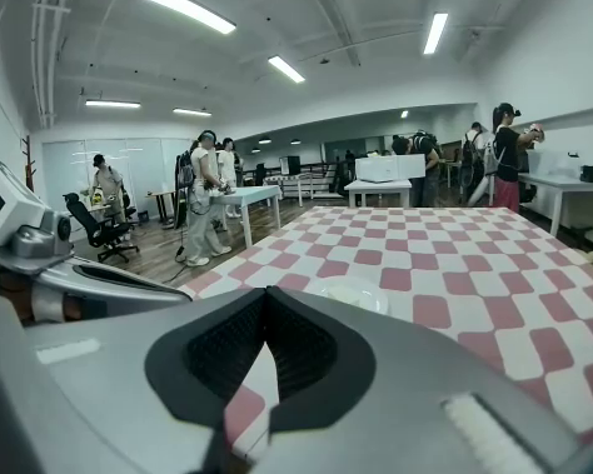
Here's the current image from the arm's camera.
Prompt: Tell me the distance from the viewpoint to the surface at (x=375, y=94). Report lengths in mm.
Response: About 3455 mm.

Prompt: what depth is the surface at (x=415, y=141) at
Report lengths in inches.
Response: It's 72.3 in away.

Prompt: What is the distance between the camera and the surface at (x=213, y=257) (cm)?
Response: I'd estimate 225.5 cm.

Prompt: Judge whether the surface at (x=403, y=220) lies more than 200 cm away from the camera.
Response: No.

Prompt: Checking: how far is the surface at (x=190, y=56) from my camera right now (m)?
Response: It's roughly 2.361 m from the lens.

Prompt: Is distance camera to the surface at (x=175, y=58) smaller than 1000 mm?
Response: No.

